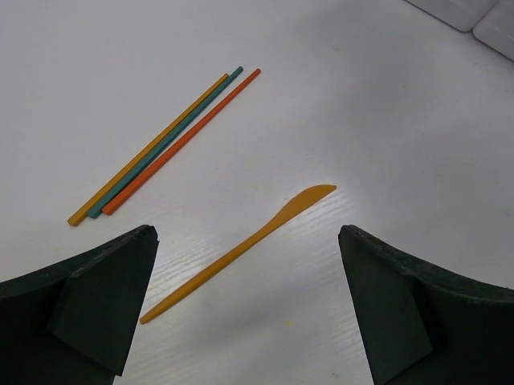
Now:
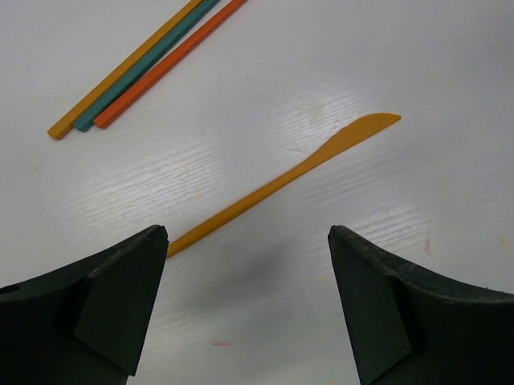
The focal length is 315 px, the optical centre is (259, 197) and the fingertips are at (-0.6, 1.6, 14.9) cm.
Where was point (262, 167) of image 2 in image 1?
[232, 234]
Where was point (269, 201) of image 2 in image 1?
[240, 260]
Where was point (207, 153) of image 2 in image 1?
[188, 227]
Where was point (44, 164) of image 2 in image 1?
[63, 245]
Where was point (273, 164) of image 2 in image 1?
[241, 231]
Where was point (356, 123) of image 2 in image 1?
[302, 193]
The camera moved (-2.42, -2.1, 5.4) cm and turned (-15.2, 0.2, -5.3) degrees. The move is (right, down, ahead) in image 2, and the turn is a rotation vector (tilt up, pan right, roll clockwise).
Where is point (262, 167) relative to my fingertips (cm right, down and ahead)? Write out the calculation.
Same point in image 1: (232, 234)
Lens distortion: small
Without the rotation = (232, 234) rotated by (15.2, -0.2, 5.3) degrees = (231, 147)
Disparity in x = 231 - 262 = -31 px
Pixels from centre = 231 - 259 = -28 px
Depth = (focal length × move right - pixels from centre × move ahead) / disparity = (315 × (-2.42) - (-28) × 5.4) / (-31) = (-762.3 - (-151.2)) / (-31) = -611.1 / (-31) = 19.7 cm
Right of the camera = (x - centre x) × depth / focal length = (262 - 259) × 19.7 / 315 = 0.2 cm
Down from the camera = (y - centre y) × depth / focal length = (167 - 197) × 19.7 / 315 = -1.9 cm
From the fingertips = (right, down, depth) - fingertips = (0.2, -1.9, 19.7) - (-0.6, 1.6, 14.9) = (0.8, -3.5, 4.8) cm
Between the fingers? no
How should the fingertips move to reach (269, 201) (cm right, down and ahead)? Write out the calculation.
Same point in image 1: (240, 260)
Lens distortion: small
Without the rotation = (240, 260) rotated by (15.2, -0.2, 5.3) degrees = (237, 174)
Disparity in x = 237 - 269 = -32 px
Pixels from centre = 237 - 259 = -22 px
Depth = (focal length × move right - pixels from centre × move ahead) / disparity = (315 × (-2.42) - (-22) × 5.4) / (-32) = (-762.3 - (-118.8)) / (-32) = -643.5 / (-32) = 20.1 cm
Right of the camera = (x - centre x) × depth / focal length = (269 - 259) × 20.1 / 315 = 0.6 cm
Down from the camera = (y - centre y) × depth / focal length = (201 - 197) × 20.1 / 315 = 0.3 cm
From the fingertips = (right, down, depth) - fingertips = (0.6, 0.3, 20.1) - (-0.6, 1.6, 14.9) = (1.2, -1.3, 5.2) cm
Between the fingers? no
